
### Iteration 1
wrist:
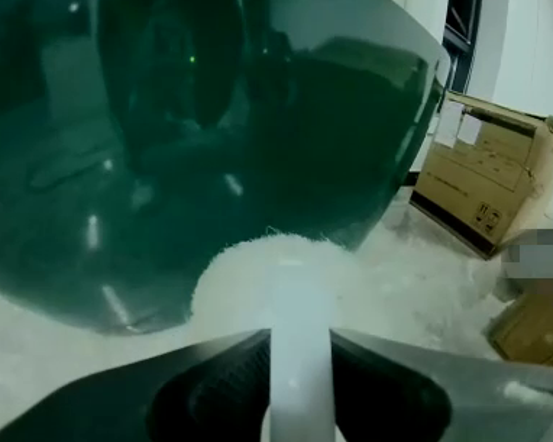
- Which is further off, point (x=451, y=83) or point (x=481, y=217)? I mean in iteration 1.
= point (x=451, y=83)
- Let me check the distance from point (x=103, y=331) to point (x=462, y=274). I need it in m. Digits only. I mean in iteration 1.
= 0.925

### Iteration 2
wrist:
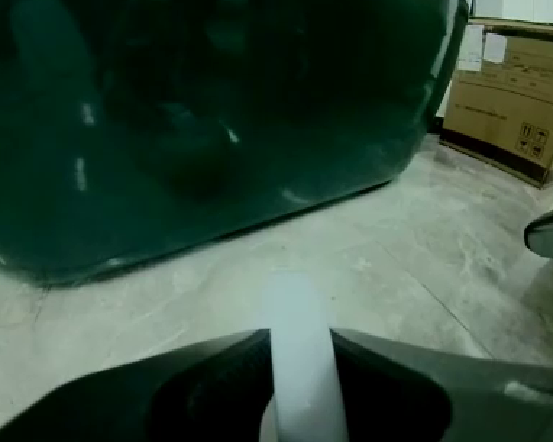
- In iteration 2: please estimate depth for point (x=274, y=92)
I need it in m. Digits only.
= 0.157
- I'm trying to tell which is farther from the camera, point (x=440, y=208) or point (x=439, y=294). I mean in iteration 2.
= point (x=440, y=208)
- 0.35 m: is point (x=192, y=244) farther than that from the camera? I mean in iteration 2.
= nope
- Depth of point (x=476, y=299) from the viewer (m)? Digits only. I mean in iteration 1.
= 0.449
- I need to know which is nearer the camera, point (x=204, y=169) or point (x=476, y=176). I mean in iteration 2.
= point (x=204, y=169)
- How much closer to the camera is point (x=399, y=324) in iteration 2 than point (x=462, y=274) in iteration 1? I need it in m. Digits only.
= 0.377
